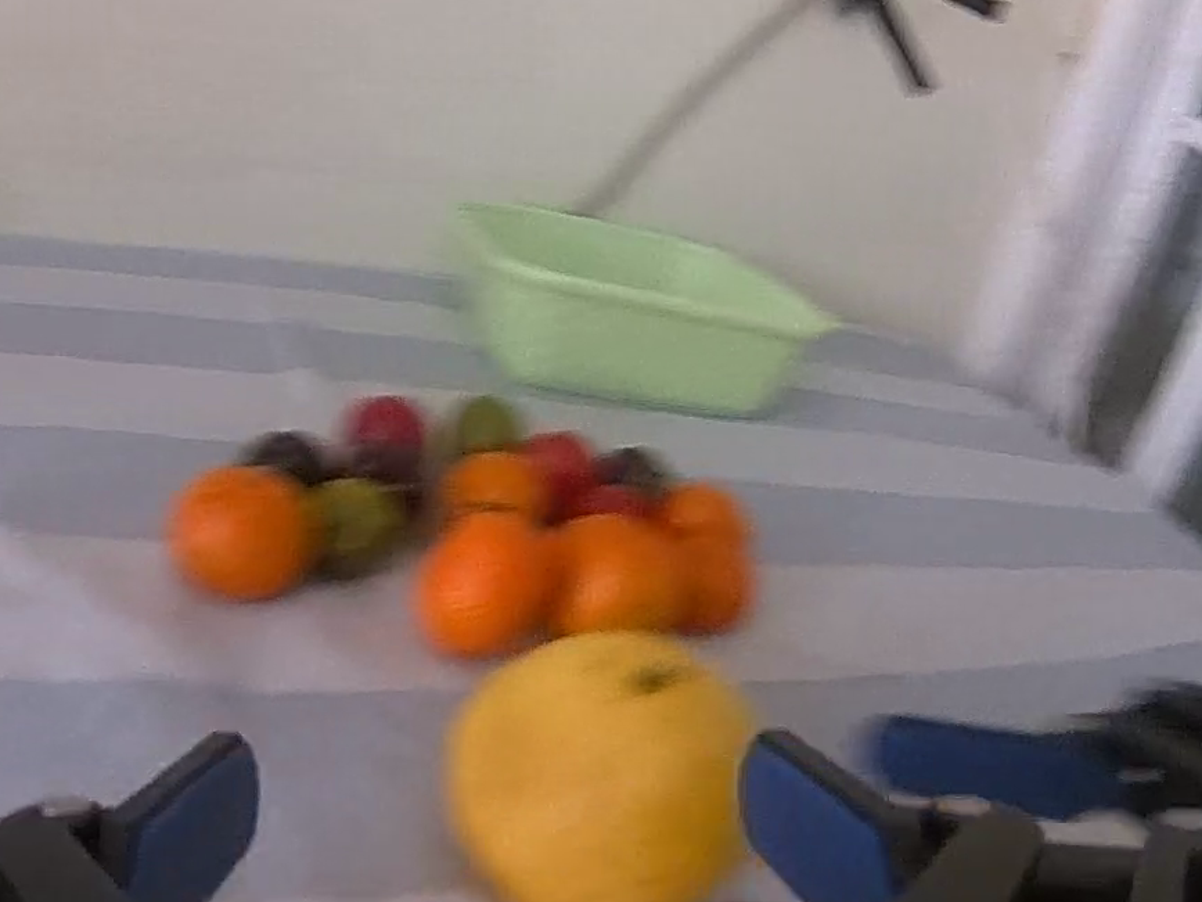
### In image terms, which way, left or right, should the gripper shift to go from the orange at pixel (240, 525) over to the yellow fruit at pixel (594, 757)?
right

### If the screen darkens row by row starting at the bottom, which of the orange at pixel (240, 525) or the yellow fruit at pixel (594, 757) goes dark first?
the yellow fruit

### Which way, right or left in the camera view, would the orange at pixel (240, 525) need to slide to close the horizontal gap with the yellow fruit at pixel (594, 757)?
right

